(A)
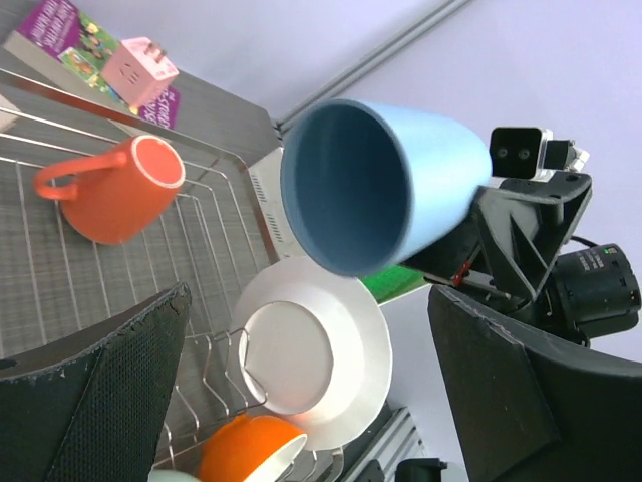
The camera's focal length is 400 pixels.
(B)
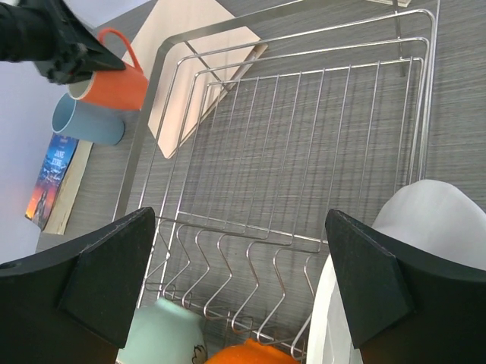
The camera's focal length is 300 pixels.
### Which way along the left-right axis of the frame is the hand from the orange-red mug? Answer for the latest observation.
right

